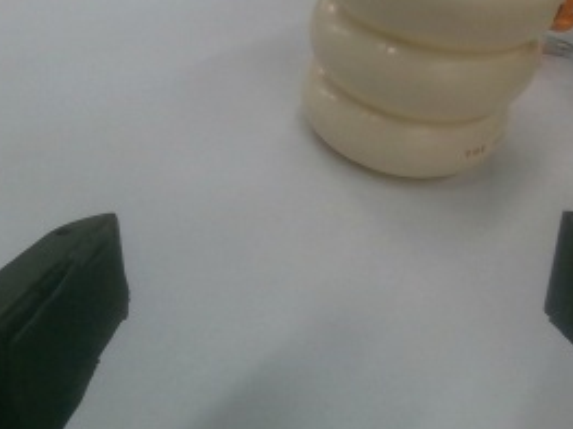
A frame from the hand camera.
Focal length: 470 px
[request] What distance is pixel 57,201 from the camera at?
[reply] about 19.5 cm
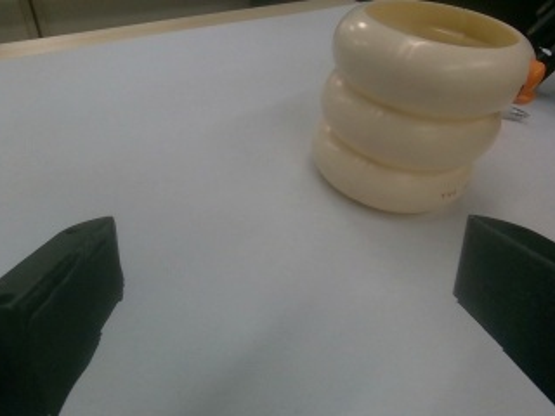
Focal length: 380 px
[request] What distance is pixel 51,382 from the camera at?
[reply] about 6.1 cm
